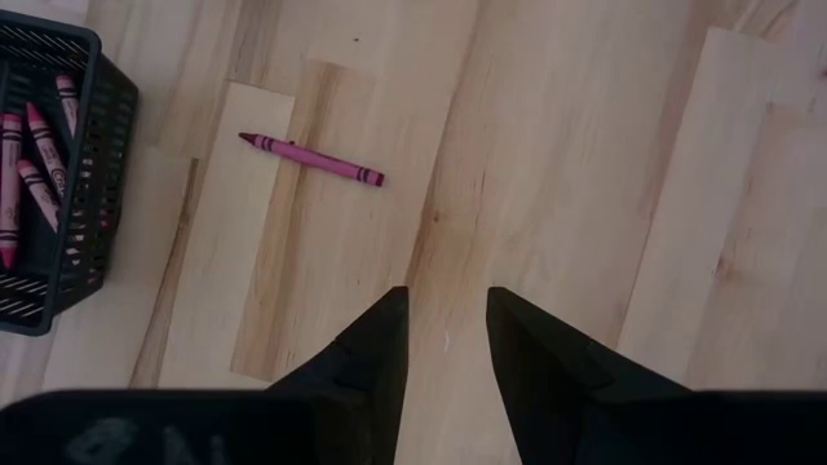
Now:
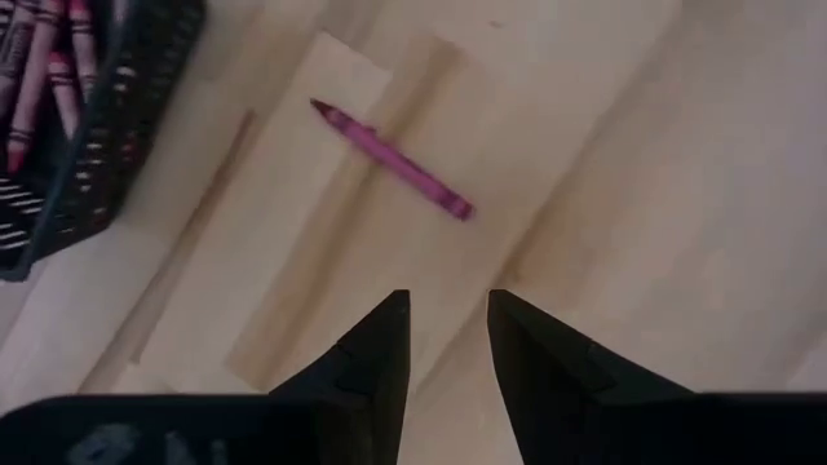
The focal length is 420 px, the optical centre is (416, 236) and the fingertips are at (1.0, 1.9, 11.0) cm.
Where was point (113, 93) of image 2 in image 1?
[83, 167]
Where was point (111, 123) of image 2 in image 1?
[88, 192]
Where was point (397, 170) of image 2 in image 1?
[320, 165]
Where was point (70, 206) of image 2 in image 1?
[68, 278]
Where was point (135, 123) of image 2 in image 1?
[103, 190]
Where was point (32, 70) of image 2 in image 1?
[8, 178]
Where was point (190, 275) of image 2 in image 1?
[180, 305]
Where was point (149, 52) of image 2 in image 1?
[102, 131]
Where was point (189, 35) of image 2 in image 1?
[129, 113]
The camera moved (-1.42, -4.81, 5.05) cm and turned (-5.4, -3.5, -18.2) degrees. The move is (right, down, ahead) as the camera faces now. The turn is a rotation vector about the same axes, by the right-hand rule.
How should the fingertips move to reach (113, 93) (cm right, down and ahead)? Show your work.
Match in image 1: (83, 167)
Lens distortion: small
With the camera's turn undone = (83, 167) rotated by (5.4, 3.5, 18.2) degrees = (156, 34)
Shift in y = 34 − 93 = -59 px
Pixels from centre = 34 − 236 = -202 px
Depth = (focal length × move down − pixels from centre × move ahead) ÷ shift = (420 × (-4.81) − (-202) × 5.05) ÷ (-59) = (-2020.2 − (-1020.1)) ÷ (-59) = -1000.1 ÷ (-59) = 17.0 cm
Right of the camera ≈ -12.5 cm
Down from the camera ≈ -5.8 cm
From the fingertips = (right, down, depth) − fingertips = (-12.5, -5.8, 17.0) − (1.0, 1.9, 11.0) = (-13.5, -7.7, 6.0) cm
Would the fingertips close on that exact spot? no
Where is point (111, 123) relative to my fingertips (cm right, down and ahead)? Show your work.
Match in image 1: (88, 192)
Lens distortion: small
With the camera's turn undone = (88, 192) rotated by (5.4, 3.5, 18.2) degrees = (155, 60)
Shift in y = 60 − 123 = -63 px
Pixels from centre = 60 − 236 = -176 px
Depth = (focal length × move down − pixels from centre × move ahead) ÷ shift = (420 × (-4.81) − (-176) × 5.05) ÷ (-63) = (-2020.2 − (-888.8)) ÷ (-63) = -1131.4 ÷ (-63) = 18.0 cm
Right of the camera ≈ -13.3 cm
Down from the camera ≈ -4.9 cm
From the fingertips = (right, down, depth) − fingertips = (-13.3, -4.9, 18.0) − (1.0, 1.9, 11.0) = (-14.3, -6.8, 7.0) cm
Would the fingertips close on that exact spot? no
